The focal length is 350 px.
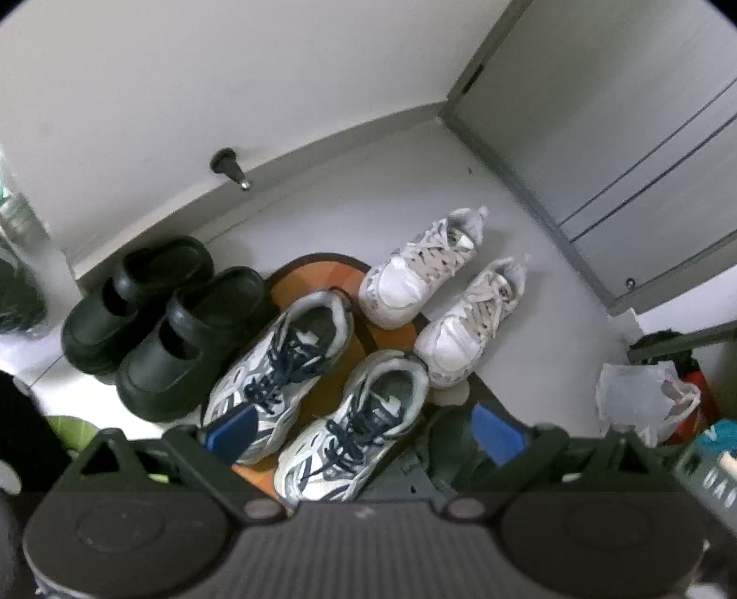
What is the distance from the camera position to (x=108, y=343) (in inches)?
13.68

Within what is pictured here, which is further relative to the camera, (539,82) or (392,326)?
(539,82)

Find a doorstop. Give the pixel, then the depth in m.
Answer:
(227, 164), 0.442 m

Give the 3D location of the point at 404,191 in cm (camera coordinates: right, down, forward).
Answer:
(7.6, -23.1, 71.2)

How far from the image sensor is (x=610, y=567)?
32 mm

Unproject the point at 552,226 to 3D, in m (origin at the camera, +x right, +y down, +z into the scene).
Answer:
(0.494, -0.203, 0.831)

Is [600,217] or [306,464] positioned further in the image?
[600,217]

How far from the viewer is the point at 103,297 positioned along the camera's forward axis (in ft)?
1.173

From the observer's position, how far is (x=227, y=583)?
3.5 cm

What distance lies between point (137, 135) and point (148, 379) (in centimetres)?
28.3

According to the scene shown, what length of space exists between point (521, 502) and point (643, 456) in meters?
0.048

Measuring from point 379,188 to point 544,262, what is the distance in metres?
0.453

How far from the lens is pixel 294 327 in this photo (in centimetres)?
40.4

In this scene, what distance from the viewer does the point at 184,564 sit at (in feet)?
0.123

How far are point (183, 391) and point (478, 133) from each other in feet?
2.989

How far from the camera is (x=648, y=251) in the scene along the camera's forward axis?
2.162ft

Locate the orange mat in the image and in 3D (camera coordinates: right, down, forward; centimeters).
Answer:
(311,279), at (-9.1, -3.3, 55.5)

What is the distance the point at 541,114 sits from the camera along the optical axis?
68.8cm

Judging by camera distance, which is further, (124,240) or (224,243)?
(224,243)

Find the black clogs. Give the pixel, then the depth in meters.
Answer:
(147, 312), 0.383 meters
